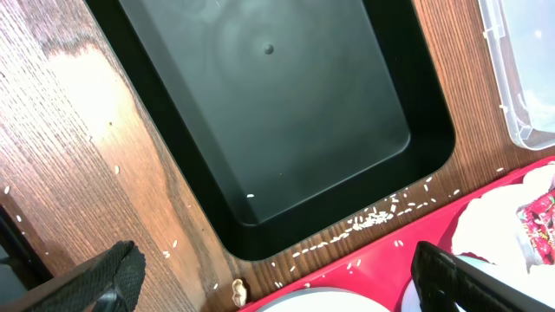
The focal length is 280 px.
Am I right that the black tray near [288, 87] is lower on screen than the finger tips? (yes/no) No.
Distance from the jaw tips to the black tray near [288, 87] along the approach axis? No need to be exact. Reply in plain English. Looks like 15 cm.
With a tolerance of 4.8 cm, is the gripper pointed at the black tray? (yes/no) Yes.
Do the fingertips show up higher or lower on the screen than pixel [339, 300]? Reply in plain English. The fingertips are higher in the image.
